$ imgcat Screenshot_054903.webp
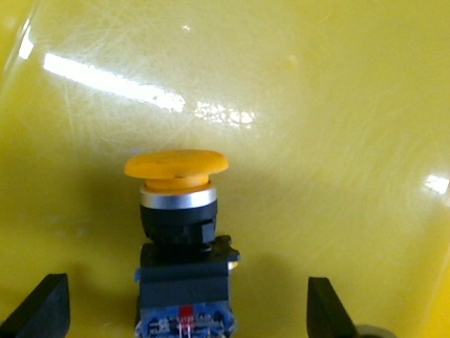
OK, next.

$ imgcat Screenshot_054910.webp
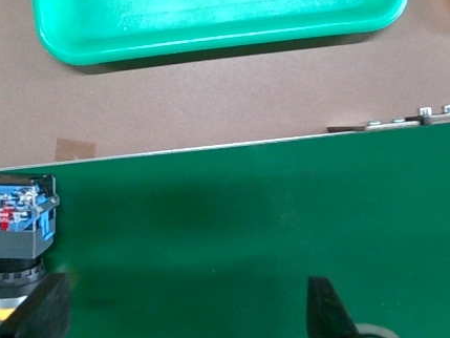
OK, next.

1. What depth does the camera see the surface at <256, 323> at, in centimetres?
I'd estimate 24.0 centimeters.
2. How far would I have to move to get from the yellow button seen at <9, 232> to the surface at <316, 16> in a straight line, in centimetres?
Straight line: 23.6 centimeters.
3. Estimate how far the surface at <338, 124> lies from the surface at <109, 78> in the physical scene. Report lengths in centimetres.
I'd say 17.1 centimeters.
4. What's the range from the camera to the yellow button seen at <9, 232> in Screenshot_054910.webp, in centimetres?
20.4 centimeters or so.
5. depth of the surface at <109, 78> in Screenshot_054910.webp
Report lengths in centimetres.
29.2 centimeters, roughly.
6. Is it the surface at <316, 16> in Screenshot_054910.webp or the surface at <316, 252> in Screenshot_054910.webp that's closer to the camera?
The surface at <316, 252> in Screenshot_054910.webp, I think.
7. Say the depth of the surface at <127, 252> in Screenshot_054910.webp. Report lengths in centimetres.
Looks like 23.5 centimeters.
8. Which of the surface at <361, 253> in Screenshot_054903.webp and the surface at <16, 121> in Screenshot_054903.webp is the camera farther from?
The surface at <361, 253> in Screenshot_054903.webp is deeper.
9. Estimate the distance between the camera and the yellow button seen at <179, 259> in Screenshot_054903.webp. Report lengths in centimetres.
About 15.1 centimeters.
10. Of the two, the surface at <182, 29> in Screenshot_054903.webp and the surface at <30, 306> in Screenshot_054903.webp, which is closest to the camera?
That's the surface at <30, 306> in Screenshot_054903.webp.
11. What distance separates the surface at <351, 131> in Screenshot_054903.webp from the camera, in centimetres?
Looks like 18.6 centimeters.
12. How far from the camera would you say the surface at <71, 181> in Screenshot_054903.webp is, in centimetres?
16.6 centimeters.
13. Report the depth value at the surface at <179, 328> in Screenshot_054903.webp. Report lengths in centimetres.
Looks like 15.1 centimeters.
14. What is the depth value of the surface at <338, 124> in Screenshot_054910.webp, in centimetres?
I'd estimate 29.9 centimeters.
